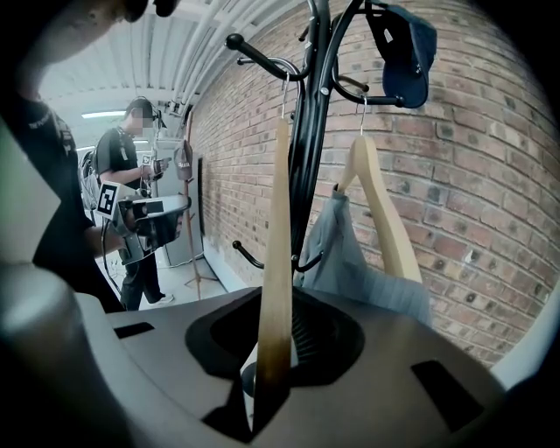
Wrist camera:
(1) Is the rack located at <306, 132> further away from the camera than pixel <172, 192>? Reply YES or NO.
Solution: NO
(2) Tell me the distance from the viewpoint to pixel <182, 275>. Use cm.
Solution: roughly 146.6 centimeters
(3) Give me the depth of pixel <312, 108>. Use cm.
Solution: roughly 14.7 centimeters
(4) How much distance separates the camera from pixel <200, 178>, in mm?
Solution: roughly 1589 millimeters
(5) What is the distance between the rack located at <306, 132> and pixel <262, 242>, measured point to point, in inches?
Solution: roughly 26.8 inches
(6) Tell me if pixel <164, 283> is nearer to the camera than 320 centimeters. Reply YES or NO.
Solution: YES
